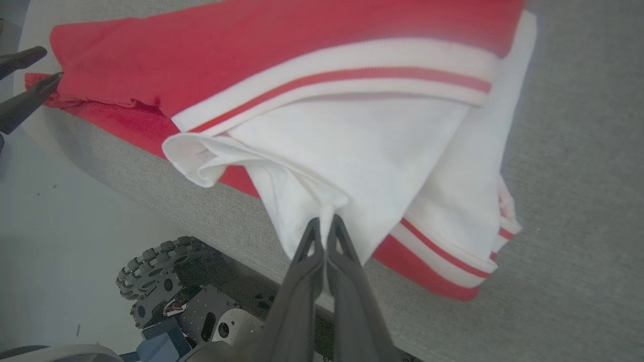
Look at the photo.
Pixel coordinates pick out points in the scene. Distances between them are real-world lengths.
Input: Report the point-to-point distance between point (x=170, y=57) and point (x=159, y=183). Round it.
Output: Approx. 4 in
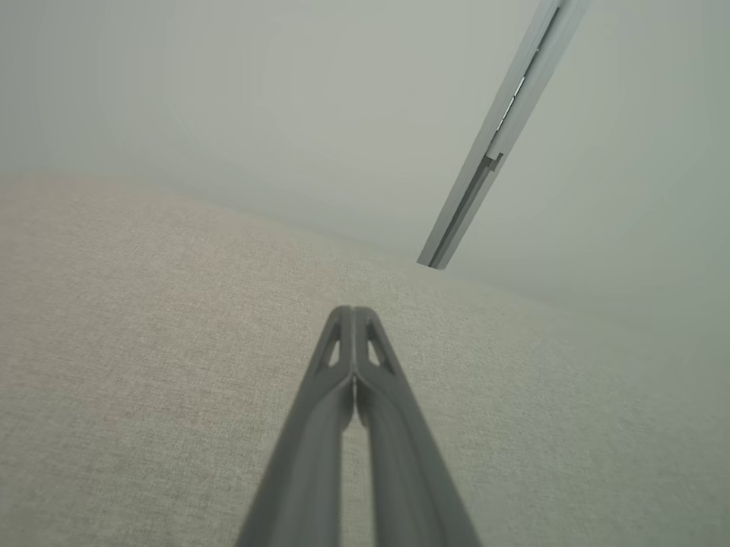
Input: Report the point-to-point distance between point (x=546, y=295) and point (x=334, y=39). Round it.
Output: Approx. 27 in
